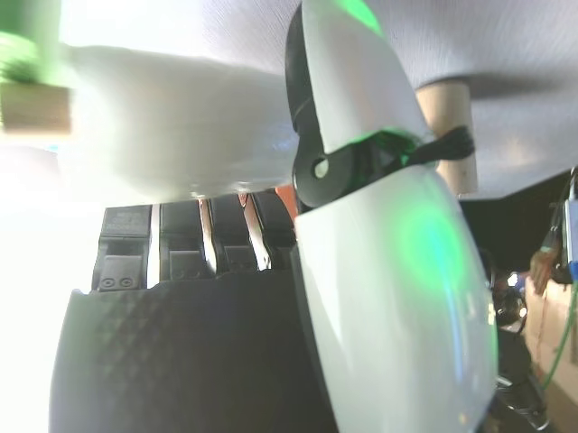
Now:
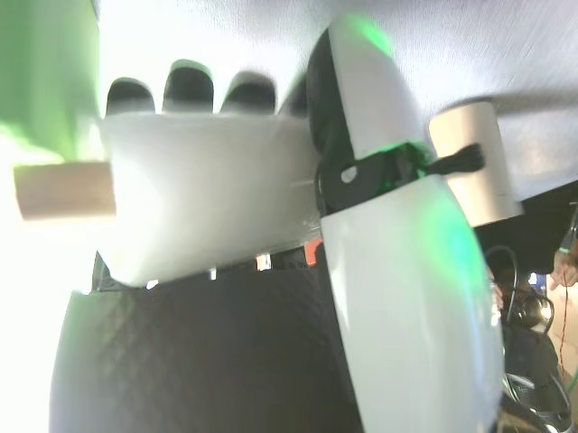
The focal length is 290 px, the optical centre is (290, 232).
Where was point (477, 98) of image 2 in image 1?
[454, 77]
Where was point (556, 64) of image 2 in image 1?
[532, 42]
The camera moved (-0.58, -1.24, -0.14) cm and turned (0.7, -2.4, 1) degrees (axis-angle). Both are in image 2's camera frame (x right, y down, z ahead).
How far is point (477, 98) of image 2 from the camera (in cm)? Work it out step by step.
In image 1: (454, 77)
Lens distortion: too large to triangulate
Estimated depth ≈ 15.7 cm
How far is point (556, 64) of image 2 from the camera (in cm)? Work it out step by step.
In image 1: (532, 42)
Lens distortion: too large to triangulate
Estimated depth ≈ 12.6 cm
